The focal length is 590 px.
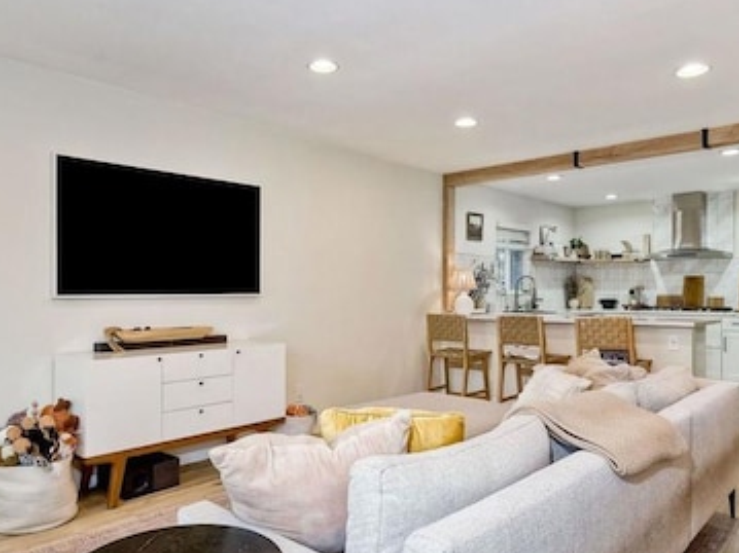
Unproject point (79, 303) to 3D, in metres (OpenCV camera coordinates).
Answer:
(-1.68, 0.16, 3.38)

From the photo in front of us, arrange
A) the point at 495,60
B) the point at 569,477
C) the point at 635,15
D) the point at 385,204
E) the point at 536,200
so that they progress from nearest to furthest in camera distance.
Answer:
the point at 569,477 → the point at 635,15 → the point at 495,60 → the point at 385,204 → the point at 536,200

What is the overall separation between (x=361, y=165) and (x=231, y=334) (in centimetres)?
196

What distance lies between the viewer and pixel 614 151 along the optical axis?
505 centimetres

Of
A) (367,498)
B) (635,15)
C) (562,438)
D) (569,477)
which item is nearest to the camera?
(367,498)

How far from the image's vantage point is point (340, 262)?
4.98 meters

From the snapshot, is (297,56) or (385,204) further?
(385,204)

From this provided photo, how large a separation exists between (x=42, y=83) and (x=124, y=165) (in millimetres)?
602

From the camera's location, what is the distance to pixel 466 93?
12.2 feet

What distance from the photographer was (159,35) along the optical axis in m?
2.86

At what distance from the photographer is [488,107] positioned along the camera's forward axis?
400 centimetres

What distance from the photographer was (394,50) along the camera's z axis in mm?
3050

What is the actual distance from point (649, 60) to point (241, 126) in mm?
2595

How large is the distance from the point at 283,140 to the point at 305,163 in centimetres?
27

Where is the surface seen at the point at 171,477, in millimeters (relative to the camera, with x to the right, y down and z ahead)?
(-1184, 1209, 3459)

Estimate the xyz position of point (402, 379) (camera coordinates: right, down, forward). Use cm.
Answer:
(31, 100, 565)

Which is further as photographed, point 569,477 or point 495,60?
point 495,60

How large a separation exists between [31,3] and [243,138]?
1.80m

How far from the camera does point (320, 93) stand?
145 inches

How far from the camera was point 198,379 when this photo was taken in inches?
137

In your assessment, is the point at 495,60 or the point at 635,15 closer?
the point at 635,15

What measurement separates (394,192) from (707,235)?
14.2 feet

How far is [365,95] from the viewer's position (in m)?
3.71
